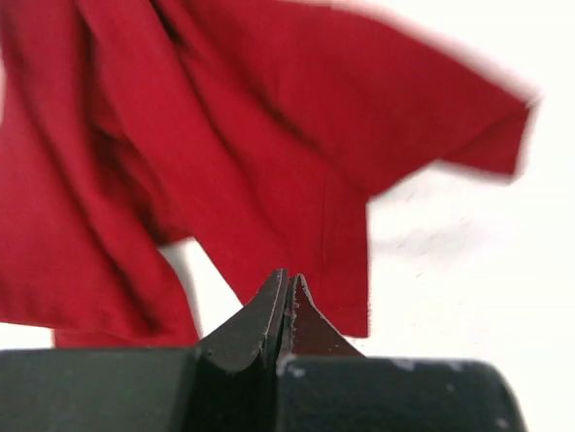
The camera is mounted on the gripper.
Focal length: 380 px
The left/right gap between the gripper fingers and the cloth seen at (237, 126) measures 4.1 centimetres left.
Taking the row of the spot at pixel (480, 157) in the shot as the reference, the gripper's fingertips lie below it.
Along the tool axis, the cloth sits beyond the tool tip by 14.2 centimetres.
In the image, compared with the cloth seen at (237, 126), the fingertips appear lower.
